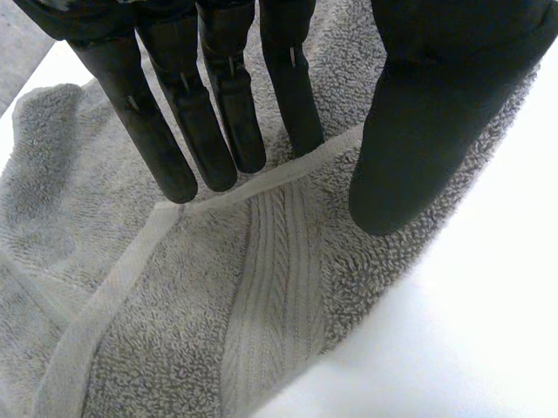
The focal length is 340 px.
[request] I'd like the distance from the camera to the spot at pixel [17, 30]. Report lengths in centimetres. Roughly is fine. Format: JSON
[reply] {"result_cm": 51}
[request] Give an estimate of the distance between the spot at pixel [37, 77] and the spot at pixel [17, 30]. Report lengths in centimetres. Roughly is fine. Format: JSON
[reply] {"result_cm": 7}
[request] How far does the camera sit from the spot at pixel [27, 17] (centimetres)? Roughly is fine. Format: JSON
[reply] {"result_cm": 52}
